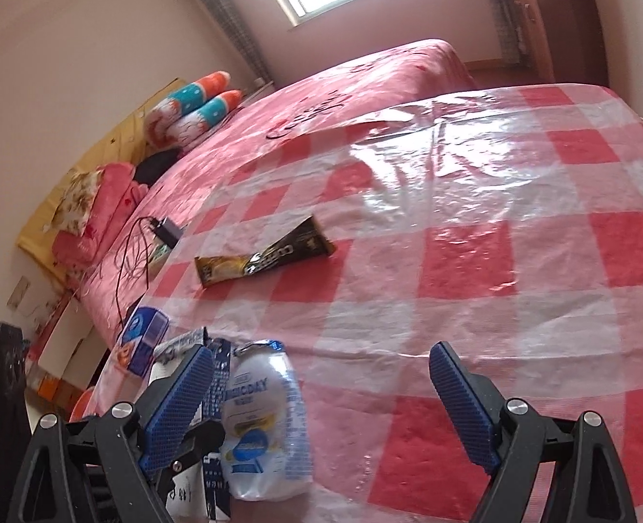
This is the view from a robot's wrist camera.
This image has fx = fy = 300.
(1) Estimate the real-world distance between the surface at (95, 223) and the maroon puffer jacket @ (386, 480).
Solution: This image doesn't seem to have a maroon puffer jacket in it.
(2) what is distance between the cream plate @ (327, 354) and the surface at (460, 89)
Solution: I don't see any cream plate in this image.
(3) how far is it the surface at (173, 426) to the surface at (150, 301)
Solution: 321 millimeters
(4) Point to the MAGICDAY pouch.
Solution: (261, 418)
